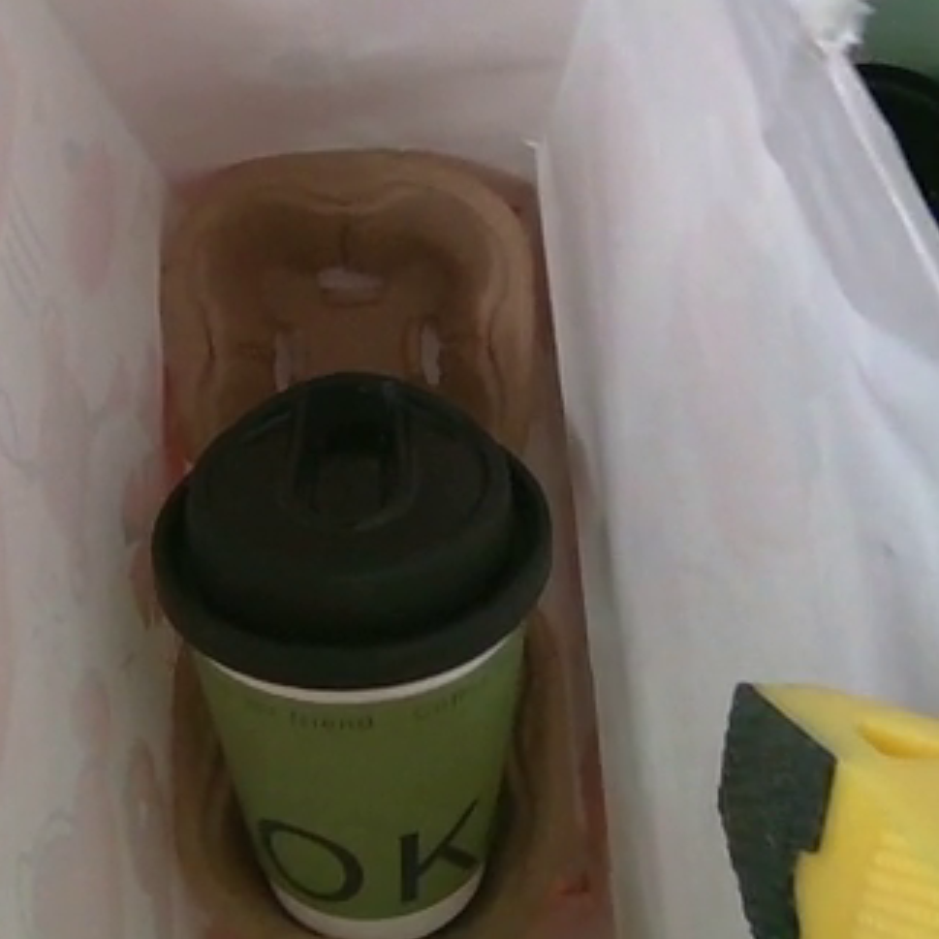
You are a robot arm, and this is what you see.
**Question:** What is the Euclidean distance from the gripper fingertips to the cardboard carrier at column 350, row 257?
**Answer:** 23.8 centimeters

**Question:** Along the approach vector, what's the offset from the TCP to the takeout coffee at column 350, row 693?
**Answer:** 9.7 centimeters

**Question:** how far left-right is the takeout coffee at column 350, row 693 relative to the hand
**Answer:** right: 0.3 centimeters

